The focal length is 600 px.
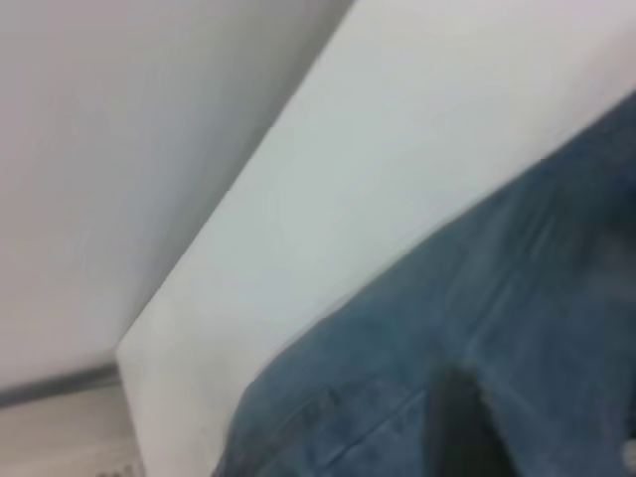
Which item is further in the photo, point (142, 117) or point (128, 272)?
point (128, 272)

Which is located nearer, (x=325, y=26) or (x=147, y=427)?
(x=325, y=26)

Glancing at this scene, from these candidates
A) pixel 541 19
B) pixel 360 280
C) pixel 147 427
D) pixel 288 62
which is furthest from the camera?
pixel 147 427

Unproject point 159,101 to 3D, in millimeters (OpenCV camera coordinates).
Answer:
(-96, -90, 383)

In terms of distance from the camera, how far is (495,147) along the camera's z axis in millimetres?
214

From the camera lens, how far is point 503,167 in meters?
0.212

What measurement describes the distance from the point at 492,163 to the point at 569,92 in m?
0.038

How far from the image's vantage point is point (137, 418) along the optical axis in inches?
34.69

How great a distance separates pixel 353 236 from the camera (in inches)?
12.08

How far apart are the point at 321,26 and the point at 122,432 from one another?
0.786 m

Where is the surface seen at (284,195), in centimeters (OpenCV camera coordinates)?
(-1.7, -3.0, 36.6)

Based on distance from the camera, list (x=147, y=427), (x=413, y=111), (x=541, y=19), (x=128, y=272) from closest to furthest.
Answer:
(x=541, y=19) < (x=413, y=111) < (x=128, y=272) < (x=147, y=427)

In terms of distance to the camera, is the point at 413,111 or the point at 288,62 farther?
the point at 288,62

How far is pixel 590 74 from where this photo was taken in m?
0.178

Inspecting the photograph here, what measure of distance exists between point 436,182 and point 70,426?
84.3 centimetres

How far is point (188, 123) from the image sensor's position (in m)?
0.415

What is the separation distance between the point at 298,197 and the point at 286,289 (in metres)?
0.066

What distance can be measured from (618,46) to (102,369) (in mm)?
934

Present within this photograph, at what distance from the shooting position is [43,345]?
758mm

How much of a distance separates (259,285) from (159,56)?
0.537 feet

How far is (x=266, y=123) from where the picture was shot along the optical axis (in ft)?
1.454

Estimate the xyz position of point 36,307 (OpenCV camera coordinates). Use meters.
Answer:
(-0.287, 0.066, 0.635)

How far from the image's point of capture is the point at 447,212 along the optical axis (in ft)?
0.788
